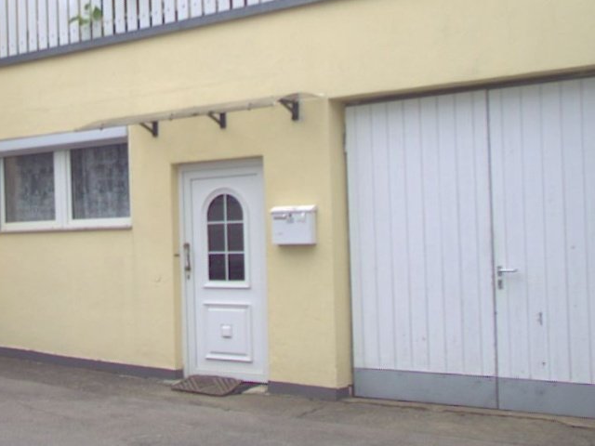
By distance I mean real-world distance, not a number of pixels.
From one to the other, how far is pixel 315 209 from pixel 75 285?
2.76m

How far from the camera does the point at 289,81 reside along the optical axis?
26.8 ft

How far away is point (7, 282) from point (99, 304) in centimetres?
132

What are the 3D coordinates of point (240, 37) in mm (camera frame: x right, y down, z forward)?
(-511, -1602, 8382)

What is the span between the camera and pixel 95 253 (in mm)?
9145

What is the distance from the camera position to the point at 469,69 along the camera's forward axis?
754cm

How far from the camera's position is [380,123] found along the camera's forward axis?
8033 mm

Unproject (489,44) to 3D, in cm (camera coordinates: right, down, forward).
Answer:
(135, -128, 746)

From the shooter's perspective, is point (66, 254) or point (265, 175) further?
point (66, 254)

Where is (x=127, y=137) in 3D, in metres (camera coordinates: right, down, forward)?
(-1.63, -0.81, 8.95)

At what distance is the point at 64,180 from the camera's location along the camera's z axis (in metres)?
11.8

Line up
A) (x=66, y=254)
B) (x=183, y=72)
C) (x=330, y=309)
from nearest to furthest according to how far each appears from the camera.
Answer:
(x=330, y=309)
(x=183, y=72)
(x=66, y=254)

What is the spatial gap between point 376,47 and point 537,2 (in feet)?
3.96

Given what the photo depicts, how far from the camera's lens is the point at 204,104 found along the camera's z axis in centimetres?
855

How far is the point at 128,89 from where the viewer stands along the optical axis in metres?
8.94

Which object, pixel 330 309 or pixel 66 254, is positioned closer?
pixel 330 309

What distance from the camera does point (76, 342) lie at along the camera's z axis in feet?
30.4

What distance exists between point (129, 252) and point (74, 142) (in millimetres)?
1288

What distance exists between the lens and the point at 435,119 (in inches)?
308

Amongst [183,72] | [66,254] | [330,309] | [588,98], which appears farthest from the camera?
[66,254]

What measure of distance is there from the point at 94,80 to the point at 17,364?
303 centimetres

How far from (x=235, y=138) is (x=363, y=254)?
4.86ft

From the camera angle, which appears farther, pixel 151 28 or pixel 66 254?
pixel 66 254
